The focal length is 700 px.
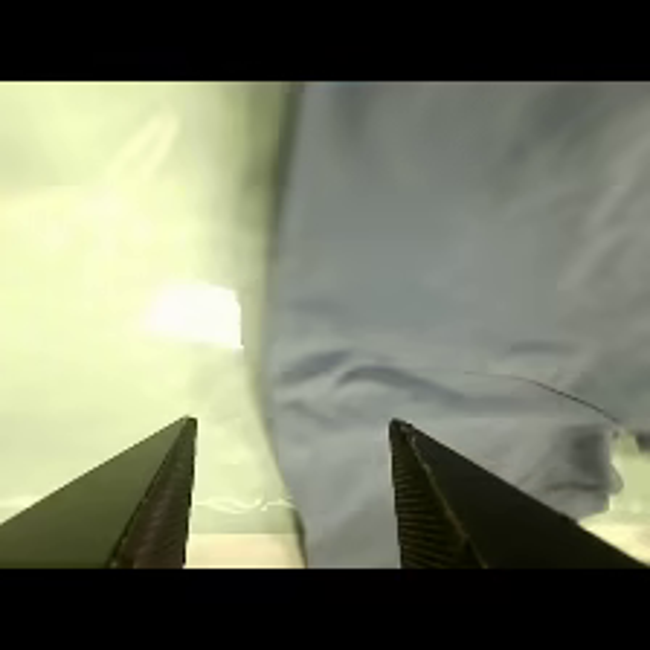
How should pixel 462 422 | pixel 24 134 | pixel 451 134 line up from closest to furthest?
1. pixel 24 134
2. pixel 451 134
3. pixel 462 422

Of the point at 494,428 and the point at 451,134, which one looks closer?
the point at 451,134

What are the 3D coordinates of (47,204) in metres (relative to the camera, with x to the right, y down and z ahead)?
(-0.063, -0.032, 0.171)

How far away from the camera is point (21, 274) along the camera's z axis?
0.593 feet

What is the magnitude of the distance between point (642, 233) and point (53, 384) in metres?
0.226

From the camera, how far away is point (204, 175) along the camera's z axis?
0.601 ft

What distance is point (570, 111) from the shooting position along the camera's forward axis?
0.721ft

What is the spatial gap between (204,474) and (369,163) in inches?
5.28

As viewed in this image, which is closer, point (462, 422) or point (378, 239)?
point (378, 239)

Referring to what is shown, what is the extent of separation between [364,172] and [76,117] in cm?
8.3

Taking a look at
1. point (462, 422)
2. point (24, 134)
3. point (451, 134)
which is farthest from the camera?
point (462, 422)

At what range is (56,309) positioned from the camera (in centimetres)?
19.2

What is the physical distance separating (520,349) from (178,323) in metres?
0.156

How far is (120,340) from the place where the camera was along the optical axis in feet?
0.681

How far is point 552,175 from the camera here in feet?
0.772

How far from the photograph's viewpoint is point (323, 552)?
34.8cm

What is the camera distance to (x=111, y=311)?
200mm

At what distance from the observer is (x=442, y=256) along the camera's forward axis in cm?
23.9

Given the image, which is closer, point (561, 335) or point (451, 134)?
point (451, 134)

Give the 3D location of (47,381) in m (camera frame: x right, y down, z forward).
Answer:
(-0.076, 0.014, 0.207)

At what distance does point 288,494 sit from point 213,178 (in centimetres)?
16.1

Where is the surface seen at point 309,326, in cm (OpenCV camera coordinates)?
(0.2, -0.3, 23.6)

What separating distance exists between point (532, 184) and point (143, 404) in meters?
0.149
